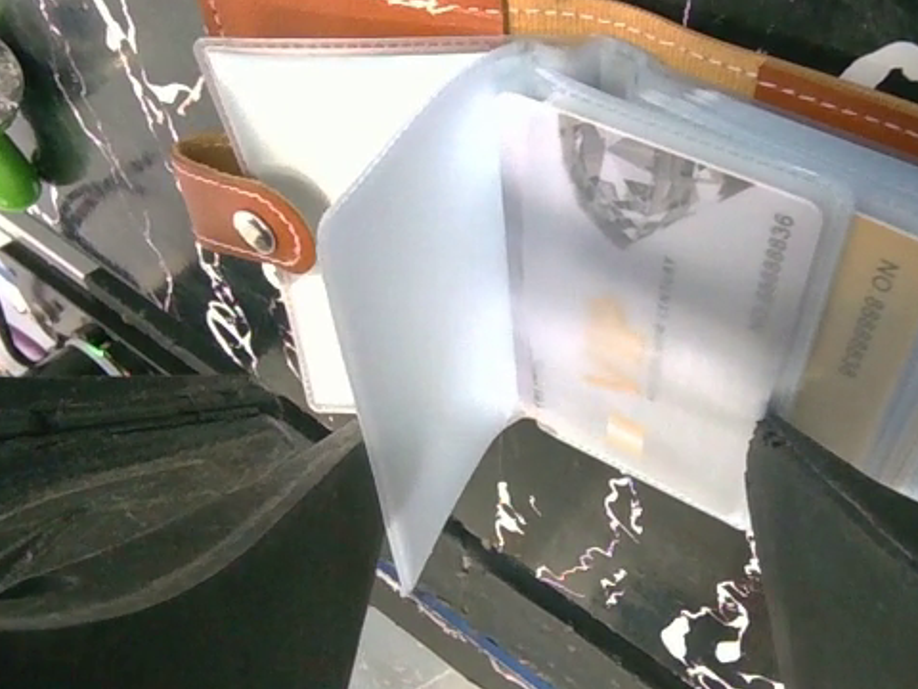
How much left-right adjustment before the fingers are lined up with the yellow credit card at (888,276) (cm)? No need to be exact. Digits only. Use signs: + is right. Answer: 4
In this image, is the white credit card at (662,247) less than 2.8 centimetres from the tips of the fingers? Answer: No.
